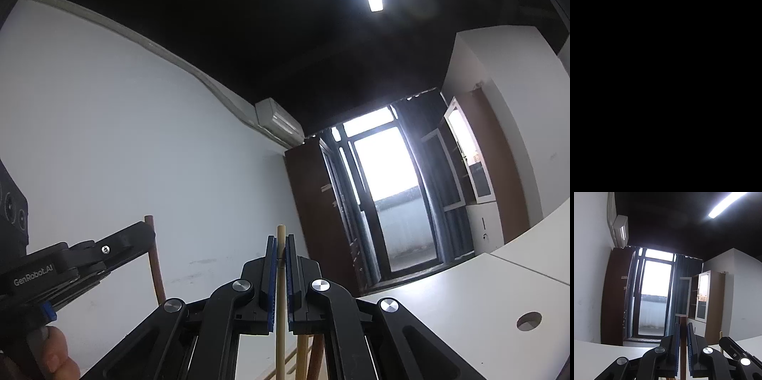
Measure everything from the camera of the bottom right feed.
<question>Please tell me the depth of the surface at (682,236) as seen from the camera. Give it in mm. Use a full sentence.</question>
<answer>The range from the camera to the surface at (682,236) is 2969 millimeters.</answer>
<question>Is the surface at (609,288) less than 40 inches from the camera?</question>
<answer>no</answer>
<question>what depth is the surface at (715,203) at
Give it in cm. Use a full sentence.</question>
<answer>The range from the camera to the surface at (715,203) is 168.6 centimeters.</answer>
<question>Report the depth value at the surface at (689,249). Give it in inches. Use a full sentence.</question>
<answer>Along the camera's viewing axis, the surface at (689,249) is 130.1 inches out.</answer>
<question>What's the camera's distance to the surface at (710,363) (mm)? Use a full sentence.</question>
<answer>In this image, the depth of the surface at (710,363) is roughly 63 millimeters.</answer>
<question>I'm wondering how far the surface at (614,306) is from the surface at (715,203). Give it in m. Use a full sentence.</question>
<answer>The actual distance between the surface at (715,203) and the surface at (614,306) is close to 2.567 meters.</answer>
